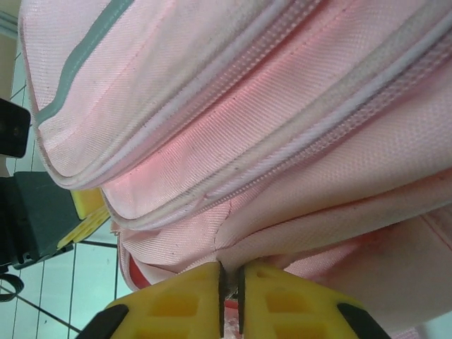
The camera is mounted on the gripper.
- To avoid a collision with the zipper at (297,10), should the gripper sidestep left or right?
1. left 2. right
- 1.
- is the bag at (244,131) too far away for the fingertips if they can only reach 0.02 m?
1. No 2. Yes
- 2.
- In the image, to move the zipper at (297,10) to the bag at (244,131), is the direction down or up?
1. up 2. down
- 2.
